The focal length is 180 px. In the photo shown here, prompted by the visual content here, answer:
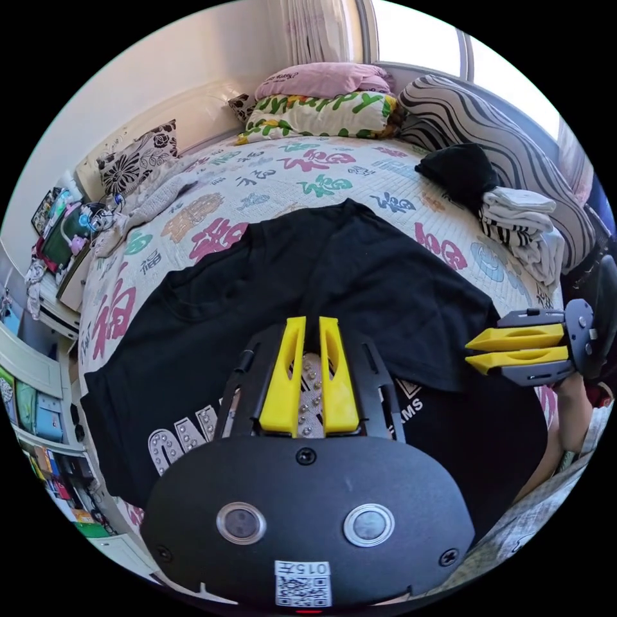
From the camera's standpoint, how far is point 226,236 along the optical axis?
31.6cm

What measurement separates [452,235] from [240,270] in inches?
15.73

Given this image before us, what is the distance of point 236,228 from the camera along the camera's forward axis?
0.323 meters

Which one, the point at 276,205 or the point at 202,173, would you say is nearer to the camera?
the point at 276,205

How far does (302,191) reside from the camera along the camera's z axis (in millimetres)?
355

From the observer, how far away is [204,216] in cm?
36.9

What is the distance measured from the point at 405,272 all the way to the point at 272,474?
258 mm

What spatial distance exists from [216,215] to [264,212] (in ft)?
0.425

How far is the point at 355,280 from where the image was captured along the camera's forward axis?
8.96 inches

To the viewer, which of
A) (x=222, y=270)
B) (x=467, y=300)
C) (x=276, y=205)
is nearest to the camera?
(x=467, y=300)

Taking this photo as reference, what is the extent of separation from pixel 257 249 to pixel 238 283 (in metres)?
0.065

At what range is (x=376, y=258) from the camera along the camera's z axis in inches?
9.39

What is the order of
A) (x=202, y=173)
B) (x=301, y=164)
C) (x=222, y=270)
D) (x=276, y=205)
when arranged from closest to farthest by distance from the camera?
(x=222, y=270) < (x=276, y=205) < (x=301, y=164) < (x=202, y=173)

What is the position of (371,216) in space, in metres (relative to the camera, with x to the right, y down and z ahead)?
(0.105, -0.168, 0.275)

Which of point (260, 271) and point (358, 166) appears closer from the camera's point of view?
point (260, 271)

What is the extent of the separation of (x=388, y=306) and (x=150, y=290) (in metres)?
0.430

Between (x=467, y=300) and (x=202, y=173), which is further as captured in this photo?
(x=202, y=173)

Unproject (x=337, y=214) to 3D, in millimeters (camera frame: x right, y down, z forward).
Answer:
(49, -175, 289)

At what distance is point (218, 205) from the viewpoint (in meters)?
0.379

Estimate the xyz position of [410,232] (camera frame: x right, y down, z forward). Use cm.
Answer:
(18.0, -14.7, 27.5)

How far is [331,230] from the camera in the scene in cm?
27.5

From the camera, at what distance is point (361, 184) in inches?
13.86

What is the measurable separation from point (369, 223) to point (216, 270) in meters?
0.259
